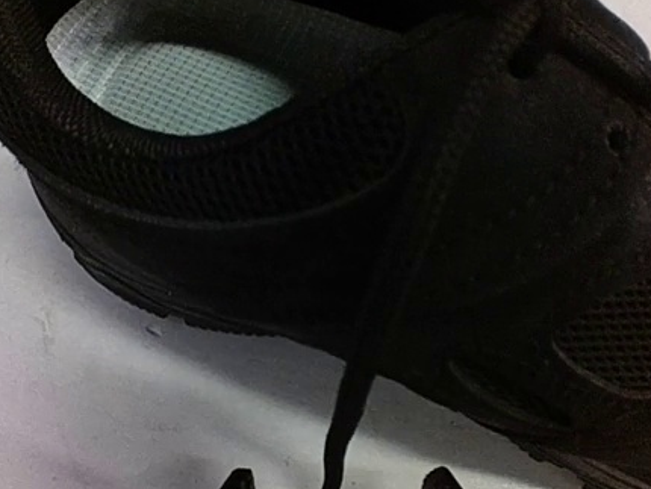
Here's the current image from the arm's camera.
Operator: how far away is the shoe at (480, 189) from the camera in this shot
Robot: 5.7 cm
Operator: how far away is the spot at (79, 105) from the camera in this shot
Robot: 7.0 cm
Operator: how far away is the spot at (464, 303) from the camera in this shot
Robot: 6.2 cm
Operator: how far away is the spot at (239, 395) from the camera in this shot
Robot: 14.0 cm
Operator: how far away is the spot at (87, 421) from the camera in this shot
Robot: 14.1 cm
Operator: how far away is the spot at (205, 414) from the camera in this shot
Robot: 13.9 cm
